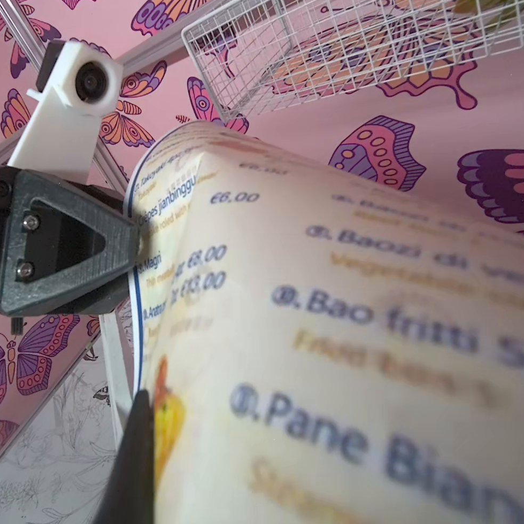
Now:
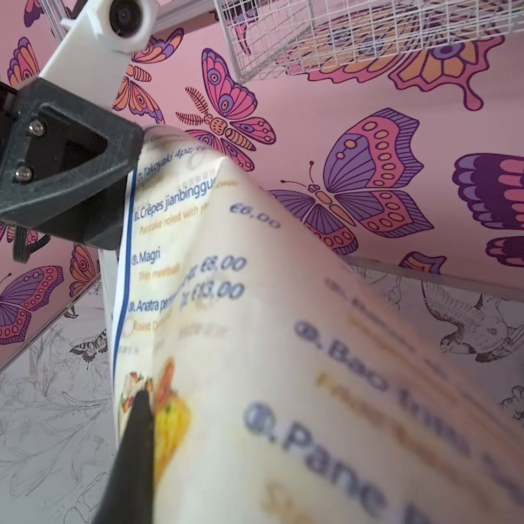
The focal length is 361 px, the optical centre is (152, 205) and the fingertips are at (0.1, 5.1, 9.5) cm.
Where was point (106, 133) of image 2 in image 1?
[103, 231]
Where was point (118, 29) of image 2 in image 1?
[85, 96]
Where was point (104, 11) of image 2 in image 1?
[69, 82]
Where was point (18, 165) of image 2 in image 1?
[19, 262]
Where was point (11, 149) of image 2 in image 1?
[9, 245]
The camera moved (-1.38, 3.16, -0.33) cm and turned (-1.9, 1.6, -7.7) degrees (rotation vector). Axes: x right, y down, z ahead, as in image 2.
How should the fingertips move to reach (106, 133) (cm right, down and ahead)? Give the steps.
In image 1: (103, 231)
Lens distortion: small, but non-square pixels can throw off triangulation
Estimated depth ≈ 15.0 cm
Right of the camera ≈ -1.9 cm
Down from the camera ≈ -2.8 cm
From the fingertips = (right, down, depth) − fingertips = (-1.9, -2.8, 15.0) − (0.1, 5.1, 9.5) = (-2.0, -7.9, 5.5) cm
Between the fingers? no
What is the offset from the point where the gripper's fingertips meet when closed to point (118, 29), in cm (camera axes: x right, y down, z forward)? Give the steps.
In image 1: (85, 96)
Lens distortion: small, but non-square pixels can throw off triangulation
Estimated depth ≈ 20.3 cm
Right of the camera ≈ -1.9 cm
Down from the camera ≈ -9.2 cm
From the fingertips = (right, down, depth) − fingertips = (-1.9, -9.2, 20.3) − (0.1, 5.1, 9.5) = (-2.0, -14.3, 10.8) cm
Between the fingers? no
